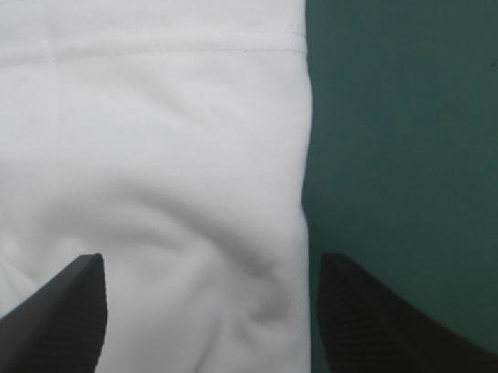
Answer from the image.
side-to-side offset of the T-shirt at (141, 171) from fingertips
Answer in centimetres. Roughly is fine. left 3 centimetres
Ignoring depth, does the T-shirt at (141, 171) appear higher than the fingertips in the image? yes
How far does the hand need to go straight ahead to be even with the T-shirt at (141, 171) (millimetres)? 70 millimetres
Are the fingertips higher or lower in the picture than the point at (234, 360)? higher
